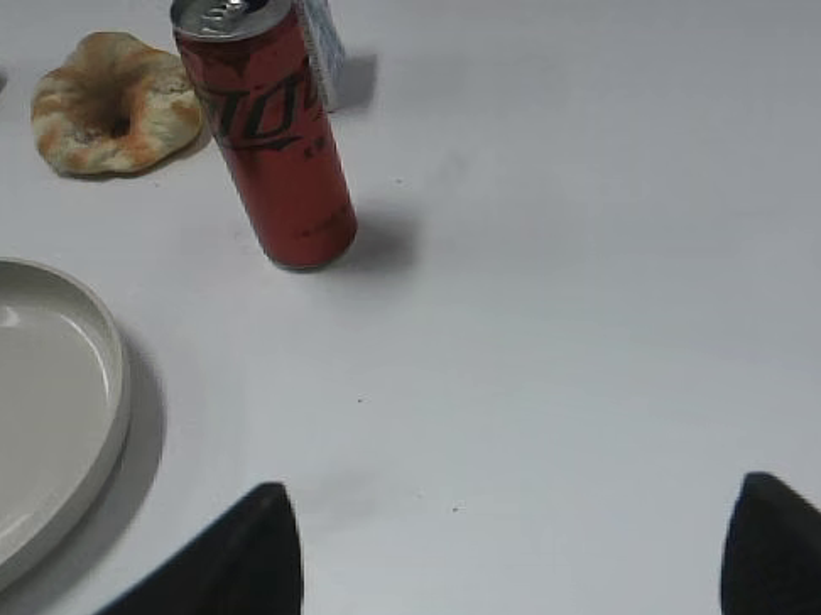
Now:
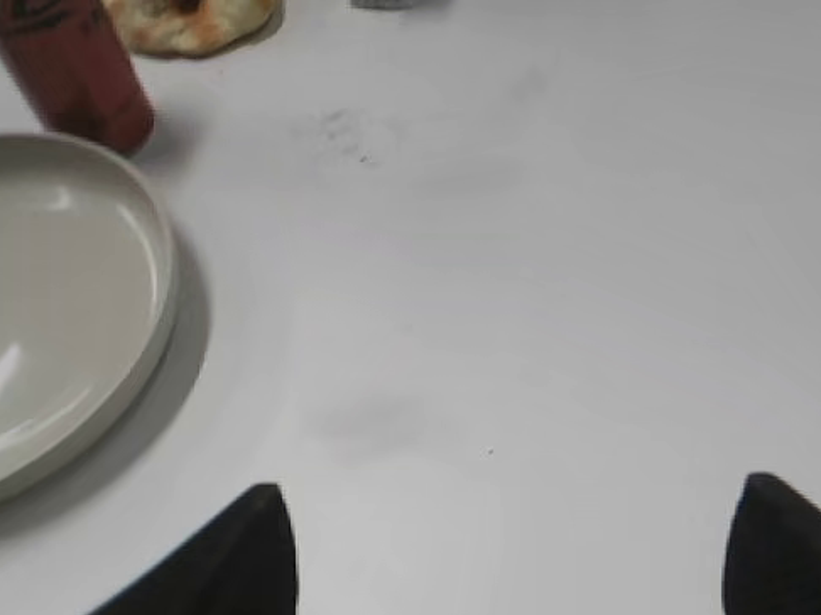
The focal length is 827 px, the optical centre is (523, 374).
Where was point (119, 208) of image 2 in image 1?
[65, 320]
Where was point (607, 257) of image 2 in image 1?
[542, 314]
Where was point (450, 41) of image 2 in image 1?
[373, 137]
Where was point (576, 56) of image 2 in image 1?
[493, 139]
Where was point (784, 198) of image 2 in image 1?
[698, 244]
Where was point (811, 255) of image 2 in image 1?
[730, 292]
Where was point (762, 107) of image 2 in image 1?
[668, 166]
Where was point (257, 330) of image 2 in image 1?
[212, 420]
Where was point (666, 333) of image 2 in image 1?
[606, 376]
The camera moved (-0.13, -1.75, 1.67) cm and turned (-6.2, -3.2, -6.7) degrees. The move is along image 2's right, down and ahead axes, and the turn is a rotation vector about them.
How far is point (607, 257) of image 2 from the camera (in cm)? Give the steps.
In image 1: (542, 314)
Lens distortion: small
Without the rotation = (542, 314) rotated by (6.2, 3.2, 6.7) degrees = (601, 228)
Shift in y = 228 - 257 = -29 px
Pixels from centre = 228 - 374 = -146 px
Depth = (focal length · move down - pixels from centre · move ahead) / shift = (827 · (-1.75) - (-146) · 1.67) / (-29) = (-1447.25 - (-243.82)) / (-29) = -1203.43 / (-29) = 41.5 cm
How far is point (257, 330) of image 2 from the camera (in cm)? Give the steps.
In image 1: (212, 420)
Lens distortion: small
Without the rotation = (212, 420) rotated by (6.2, 3.2, 6.7) degrees = (265, 297)
Shift in y = 297 - 330 = -33 px
Pixels from centre = 297 - 374 = -77 px
Depth = (focal length · move down - pixels from centre · move ahead) / shift = (827 · (-1.75) - (-77) · 1.67) / (-33) = (-1447.25 - (-128.59)) / (-33) = -1318.66 / (-33) = 40.0 cm
